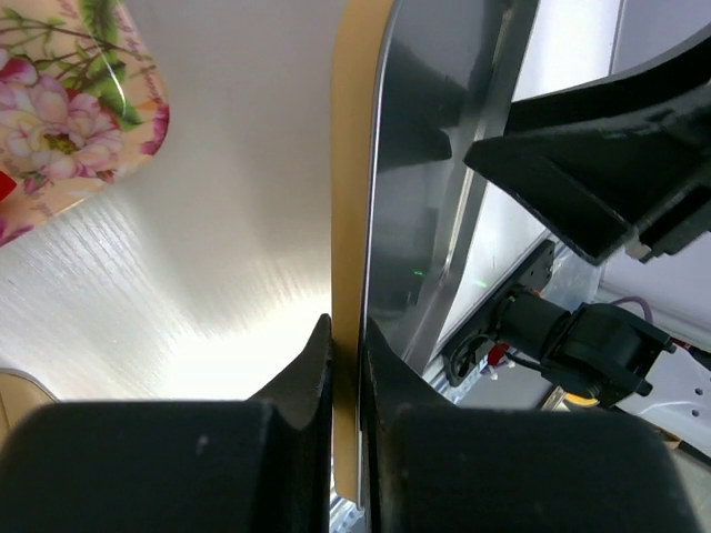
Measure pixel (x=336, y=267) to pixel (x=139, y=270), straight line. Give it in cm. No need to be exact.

~12 cm

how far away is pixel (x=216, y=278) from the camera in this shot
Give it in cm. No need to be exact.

Pixel (x=216, y=278) sits about 22 cm away.

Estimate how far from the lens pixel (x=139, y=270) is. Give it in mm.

About 191 mm from the camera.

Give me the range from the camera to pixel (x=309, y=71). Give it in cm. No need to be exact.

21 cm.

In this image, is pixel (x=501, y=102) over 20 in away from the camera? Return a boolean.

False

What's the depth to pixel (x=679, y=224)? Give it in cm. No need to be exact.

18 cm from the camera.

